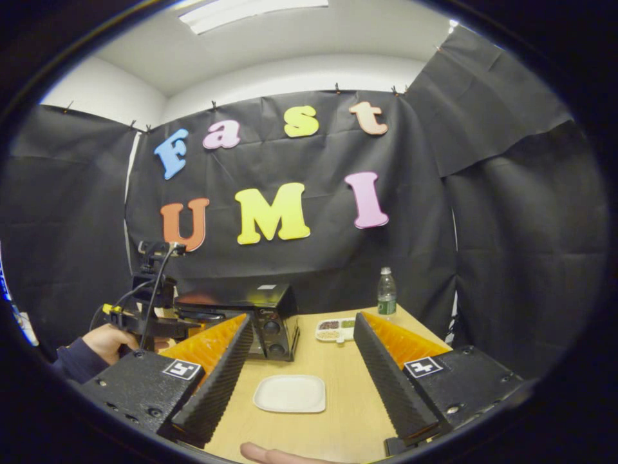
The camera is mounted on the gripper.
From the viewpoint of this photo, point (177, 223) is 96.4 cm away.
From the viewpoint of this photo, point (398, 127) is 91.8 cm away.
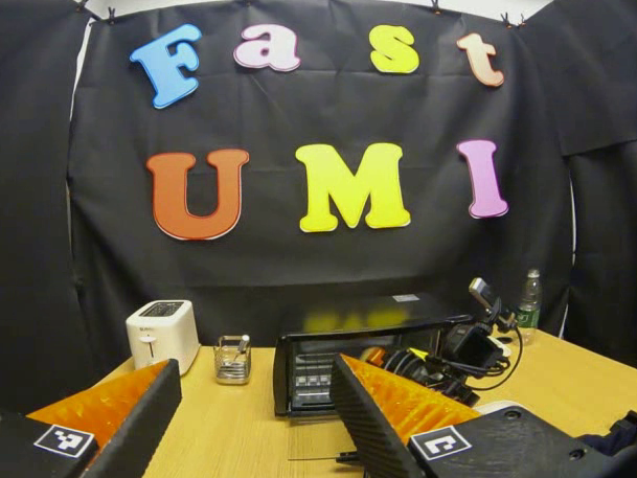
From the viewpoint of this photo, point (137, 191) is 83.6 cm away.
From the viewpoint of this photo, point (378, 27) is 96.6 cm away.
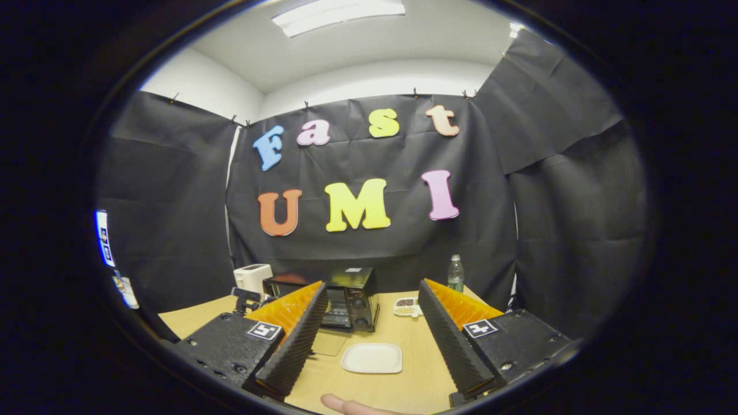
From the viewpoint of this photo, point (346, 187) is 103.0 cm away.
From the viewpoint of this photo, point (273, 87) is 148.3 cm away.
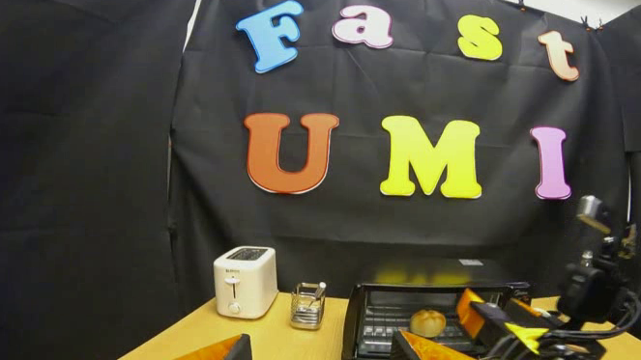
From the viewpoint of this photo, point (584, 193) is 78.5 cm away.
From the viewpoint of this photo, point (442, 207) is 86.1 cm away.
